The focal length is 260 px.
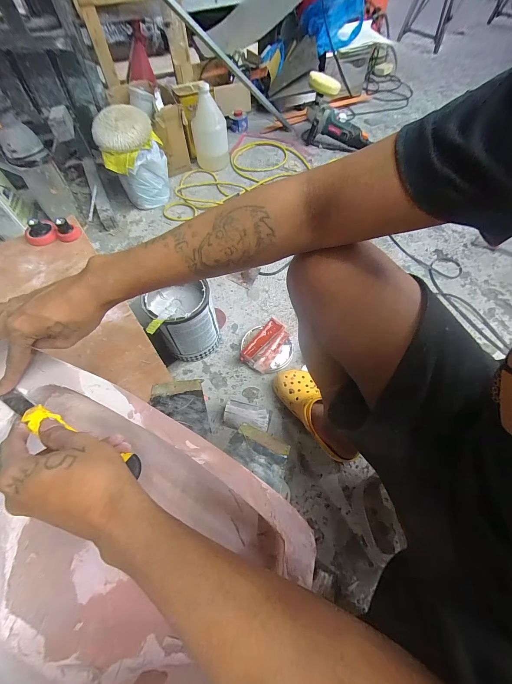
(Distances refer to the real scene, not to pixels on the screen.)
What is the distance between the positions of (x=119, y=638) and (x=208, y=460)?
191 mm

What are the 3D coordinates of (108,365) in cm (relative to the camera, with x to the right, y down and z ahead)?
(-25.9, 4.1, 45.9)

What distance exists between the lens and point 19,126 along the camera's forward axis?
2.629 ft

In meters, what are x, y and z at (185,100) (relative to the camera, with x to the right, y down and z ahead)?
(-0.292, -0.993, 1.082)

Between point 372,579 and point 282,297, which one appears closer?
point 372,579

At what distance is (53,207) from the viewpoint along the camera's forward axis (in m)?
0.958

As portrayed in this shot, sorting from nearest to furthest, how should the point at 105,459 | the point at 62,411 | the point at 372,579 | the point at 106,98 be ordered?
the point at 105,459 < the point at 62,411 < the point at 372,579 < the point at 106,98

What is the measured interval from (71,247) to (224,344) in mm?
439

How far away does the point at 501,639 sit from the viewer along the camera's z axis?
0.754ft

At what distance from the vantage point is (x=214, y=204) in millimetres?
1088

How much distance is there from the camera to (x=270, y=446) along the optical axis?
393 millimetres

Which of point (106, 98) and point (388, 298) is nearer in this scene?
point (388, 298)

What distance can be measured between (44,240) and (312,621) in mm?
790

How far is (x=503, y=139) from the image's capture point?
0.162 m

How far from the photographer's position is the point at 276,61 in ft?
4.264

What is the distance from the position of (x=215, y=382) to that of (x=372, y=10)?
2.719 metres

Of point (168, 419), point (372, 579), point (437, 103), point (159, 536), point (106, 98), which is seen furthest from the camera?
point (437, 103)

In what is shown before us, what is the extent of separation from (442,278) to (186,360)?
90.2 centimetres

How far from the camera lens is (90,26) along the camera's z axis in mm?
1053

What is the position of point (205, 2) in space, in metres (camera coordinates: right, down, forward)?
(-0.246, -1.662, 1.289)

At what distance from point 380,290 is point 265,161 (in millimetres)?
1295

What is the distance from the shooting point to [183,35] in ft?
3.293

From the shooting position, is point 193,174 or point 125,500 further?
point 193,174
